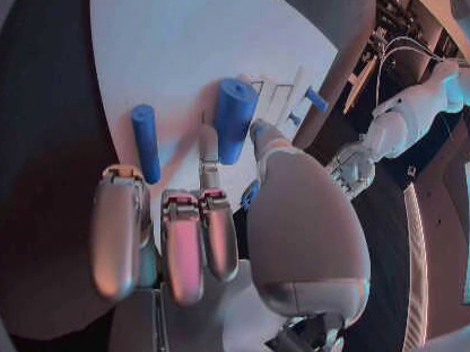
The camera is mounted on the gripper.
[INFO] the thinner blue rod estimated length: 49 mm
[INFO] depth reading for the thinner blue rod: 85 mm
